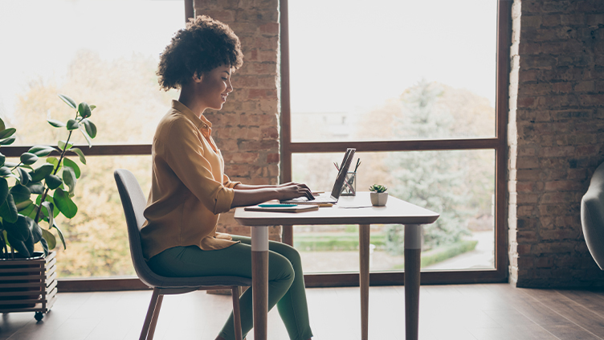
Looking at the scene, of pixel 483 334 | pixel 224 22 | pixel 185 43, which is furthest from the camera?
pixel 224 22

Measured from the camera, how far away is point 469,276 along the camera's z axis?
313 centimetres

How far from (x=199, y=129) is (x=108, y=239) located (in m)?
1.75

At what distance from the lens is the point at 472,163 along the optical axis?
3148 millimetres

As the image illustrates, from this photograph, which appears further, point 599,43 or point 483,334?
point 599,43

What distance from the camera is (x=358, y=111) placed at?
3.13 m

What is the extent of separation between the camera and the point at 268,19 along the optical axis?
290cm

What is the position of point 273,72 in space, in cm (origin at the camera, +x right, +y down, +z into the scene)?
(-19, -63, 292)

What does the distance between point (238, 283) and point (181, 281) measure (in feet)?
0.63

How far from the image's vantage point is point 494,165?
10.4 feet

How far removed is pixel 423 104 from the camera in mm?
3158

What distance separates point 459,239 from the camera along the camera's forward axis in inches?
124

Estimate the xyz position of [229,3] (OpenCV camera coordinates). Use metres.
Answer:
(-0.47, -1.07, 2.89)

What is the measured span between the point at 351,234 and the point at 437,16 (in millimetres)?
1629

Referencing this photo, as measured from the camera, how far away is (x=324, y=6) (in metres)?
3.11

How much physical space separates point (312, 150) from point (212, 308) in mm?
1209

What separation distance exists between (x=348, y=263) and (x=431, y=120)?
116 centimetres

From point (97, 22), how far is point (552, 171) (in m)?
3.24

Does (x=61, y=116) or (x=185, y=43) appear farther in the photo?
(x=61, y=116)

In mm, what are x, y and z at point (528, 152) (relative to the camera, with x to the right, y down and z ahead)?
(1512, -118, 2998)

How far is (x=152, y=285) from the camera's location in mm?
1563

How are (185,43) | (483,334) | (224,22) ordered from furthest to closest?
(224,22)
(483,334)
(185,43)

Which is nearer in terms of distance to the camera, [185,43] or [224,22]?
[185,43]
